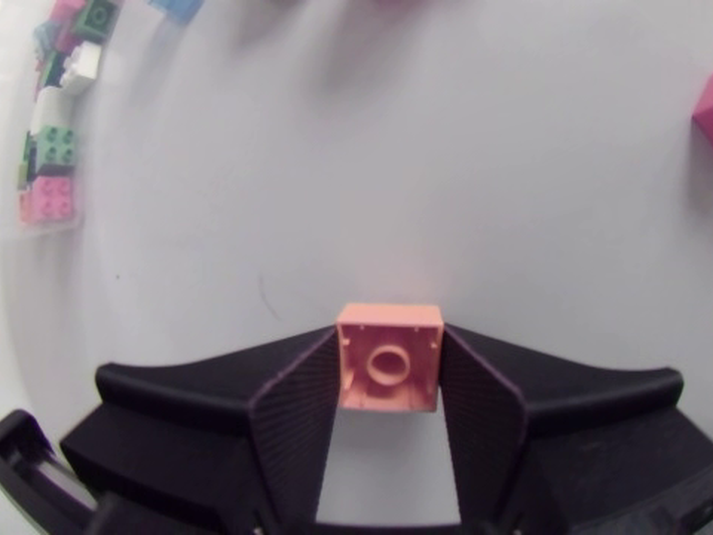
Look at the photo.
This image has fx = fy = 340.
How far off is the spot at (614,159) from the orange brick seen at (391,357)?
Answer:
About 10.3 centimeters.
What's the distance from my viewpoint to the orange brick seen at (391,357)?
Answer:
About 9.8 centimeters.
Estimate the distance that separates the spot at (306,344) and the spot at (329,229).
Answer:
About 5.6 centimeters.
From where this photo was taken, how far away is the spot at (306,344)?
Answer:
About 7.9 centimeters.
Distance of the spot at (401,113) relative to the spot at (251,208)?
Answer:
About 7.1 centimeters.
